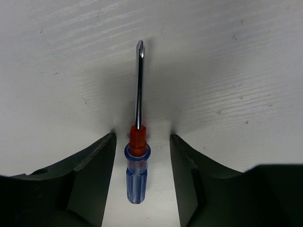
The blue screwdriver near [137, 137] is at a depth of 13 cm.
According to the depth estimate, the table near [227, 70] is 11 cm from the camera.
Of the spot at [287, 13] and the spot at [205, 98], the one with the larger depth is the spot at [205, 98].
